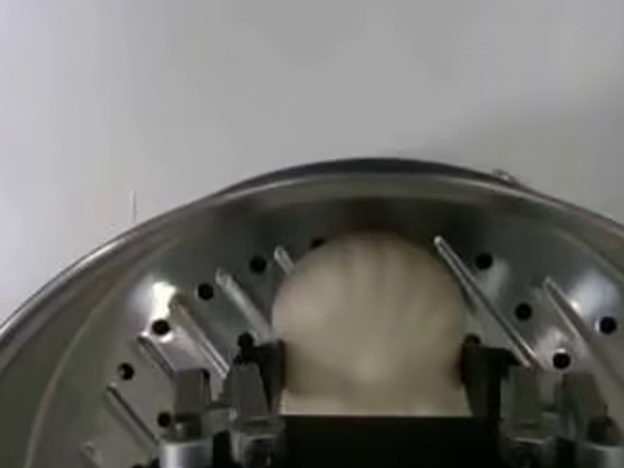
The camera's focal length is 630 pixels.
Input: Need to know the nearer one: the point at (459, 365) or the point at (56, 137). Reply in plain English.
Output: Should be the point at (459, 365).
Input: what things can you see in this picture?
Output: a bun, a metal steamer tray, gripper jaws, a pale surface
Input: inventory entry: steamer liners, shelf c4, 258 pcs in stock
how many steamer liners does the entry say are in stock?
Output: the entry says there are 258 pcs in stock.
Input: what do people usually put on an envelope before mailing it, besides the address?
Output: a postage stamp
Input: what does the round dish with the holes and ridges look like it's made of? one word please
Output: metal
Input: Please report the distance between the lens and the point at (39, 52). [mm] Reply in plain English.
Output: Close to 386 millimetres.
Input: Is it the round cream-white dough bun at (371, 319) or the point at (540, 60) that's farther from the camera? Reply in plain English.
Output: the point at (540, 60)
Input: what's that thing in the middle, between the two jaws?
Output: a round pleated bun
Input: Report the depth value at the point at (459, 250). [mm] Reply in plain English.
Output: It's about 238 millimetres away.
